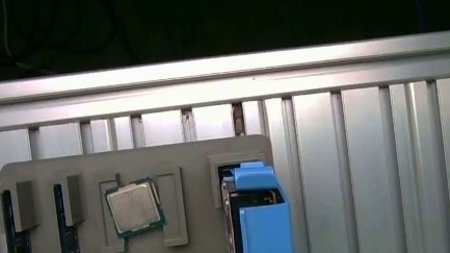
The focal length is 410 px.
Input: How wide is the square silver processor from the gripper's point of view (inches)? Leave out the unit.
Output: 1.3
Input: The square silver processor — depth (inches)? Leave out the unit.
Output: 11.9
